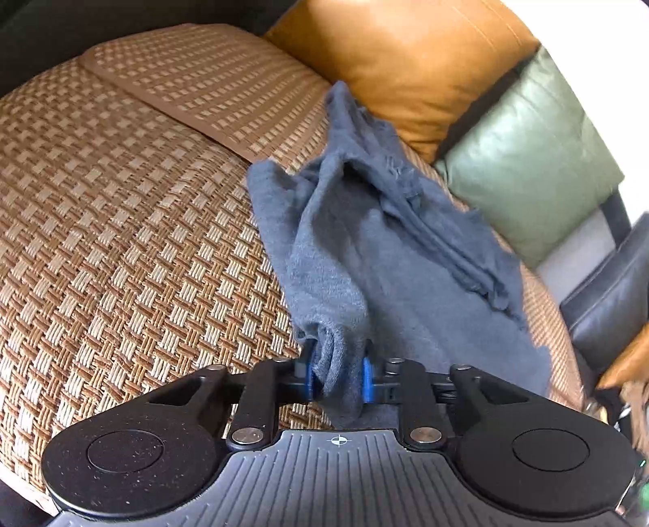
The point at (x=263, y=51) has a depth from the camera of 0.378 m.
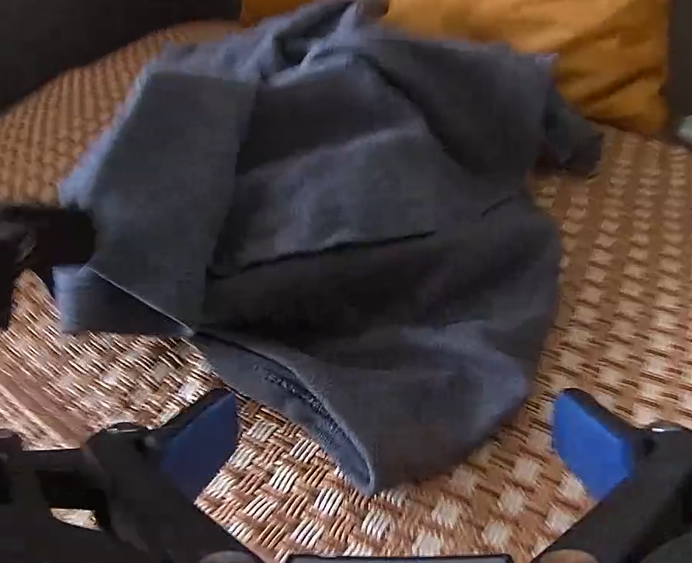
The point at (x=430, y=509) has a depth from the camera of 0.172 m.
